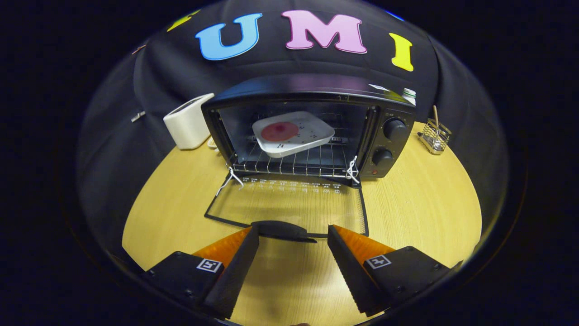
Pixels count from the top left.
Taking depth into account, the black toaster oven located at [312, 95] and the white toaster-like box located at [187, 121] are 39.8 cm apart.
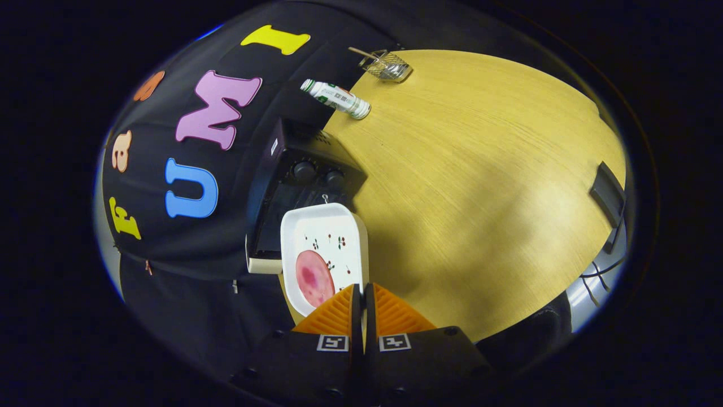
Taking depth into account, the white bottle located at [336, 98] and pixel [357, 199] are 27.7 cm apart.
